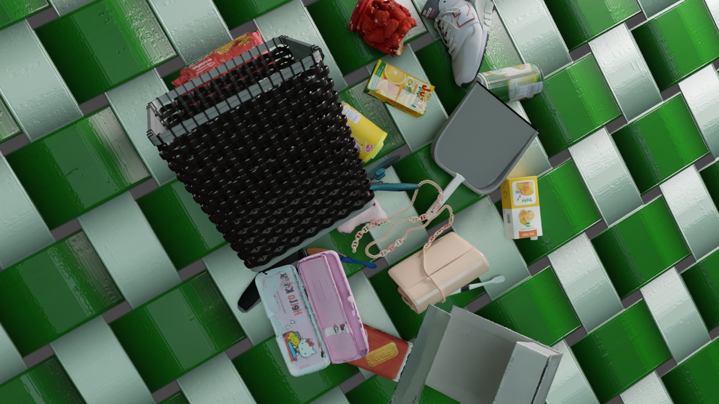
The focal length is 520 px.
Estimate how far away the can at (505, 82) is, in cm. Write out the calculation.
Edge pixels: (481, 83), (541, 70)
Real size across the view ≈ 11.8 cm
Size in pixels = √((541 - 481)² + (83 - 70)²) = 61 px
Distance from the camera = focal length · real size / size in pixels = 520 · 11.8 / 61 = 100.6 cm
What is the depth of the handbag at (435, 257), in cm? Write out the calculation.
Edge pixels: (419, 182), (488, 270)
Real size across the view ≈ 19.7 cm
Size in pixels = √((488 - 419)² + (270 - 182)²) = 112 px
Distance from the camera = focal length · real size / size in pixels = 520 · 19.7 / 112 = 91.5 cm
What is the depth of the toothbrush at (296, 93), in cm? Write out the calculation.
Edge pixels: (273, 105), (318, 82)
Real size across the view ≈ 9.3 cm
Size in pixels = √((318 - 273)² + (105 - 82)²) = 51 px
Distance from the camera = focal length · real size / size in pixels = 520 · 9.3 / 51 = 94.8 cm
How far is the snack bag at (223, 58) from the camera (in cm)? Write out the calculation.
Edge pixels: (171, 83), (261, 36)
Real size across the view ≈ 17.6 cm
Size in pixels = √((261 - 171)² + (83 - 36)²) = 102 px
Distance from the camera = focal length · real size / size in pixels = 520 · 17.6 / 102 = 89.7 cm
